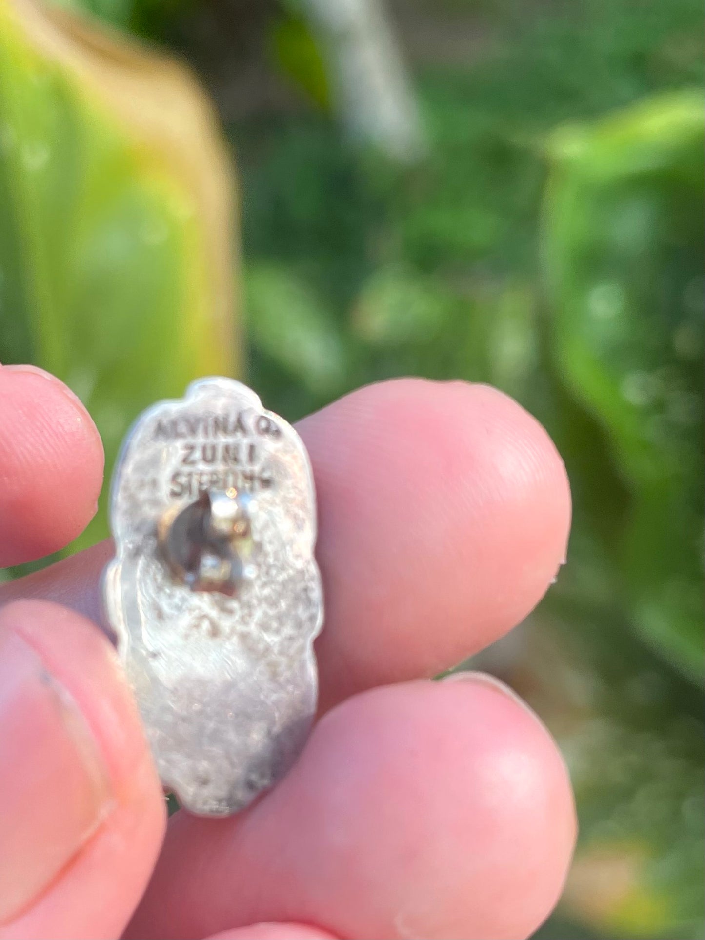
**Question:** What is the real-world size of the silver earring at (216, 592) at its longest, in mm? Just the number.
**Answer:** 24

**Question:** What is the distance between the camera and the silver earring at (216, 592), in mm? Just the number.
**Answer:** 69

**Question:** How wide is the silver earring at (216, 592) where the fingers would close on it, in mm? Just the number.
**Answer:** 12

